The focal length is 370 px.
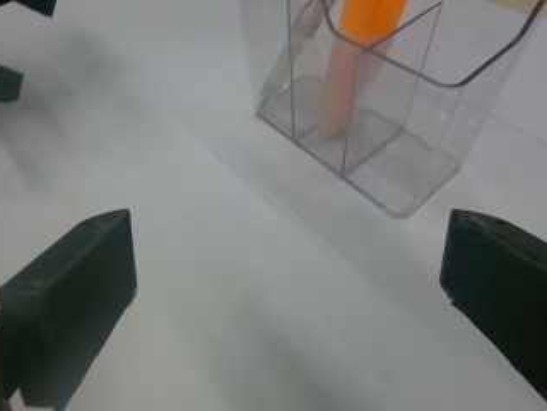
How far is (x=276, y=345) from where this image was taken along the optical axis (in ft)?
0.553

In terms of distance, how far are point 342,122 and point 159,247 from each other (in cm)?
11.8

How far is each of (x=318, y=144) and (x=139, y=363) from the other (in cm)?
14.8

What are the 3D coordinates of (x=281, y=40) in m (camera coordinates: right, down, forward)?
(0.004, -0.084, 0.188)

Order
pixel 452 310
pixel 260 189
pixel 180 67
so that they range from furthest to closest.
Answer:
1. pixel 180 67
2. pixel 260 189
3. pixel 452 310

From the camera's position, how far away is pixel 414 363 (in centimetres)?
16.1

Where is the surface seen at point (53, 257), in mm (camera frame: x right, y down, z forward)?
(-42, 10, 69)

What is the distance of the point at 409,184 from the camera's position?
185 mm

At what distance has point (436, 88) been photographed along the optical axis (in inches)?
5.37

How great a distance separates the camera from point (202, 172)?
0.764ft

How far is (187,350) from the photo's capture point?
169mm

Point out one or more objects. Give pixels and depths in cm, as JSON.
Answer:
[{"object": "marker", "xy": [356, 59], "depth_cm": 15.5}, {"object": "holder", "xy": [394, 129], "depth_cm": 16.4}]

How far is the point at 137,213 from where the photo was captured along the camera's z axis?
21.7 cm

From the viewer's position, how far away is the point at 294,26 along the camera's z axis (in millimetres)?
173

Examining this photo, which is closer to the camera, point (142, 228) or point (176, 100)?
point (142, 228)

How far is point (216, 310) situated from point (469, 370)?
0.113 m

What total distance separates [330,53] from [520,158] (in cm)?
13.7

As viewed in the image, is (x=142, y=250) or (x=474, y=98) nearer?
(x=474, y=98)
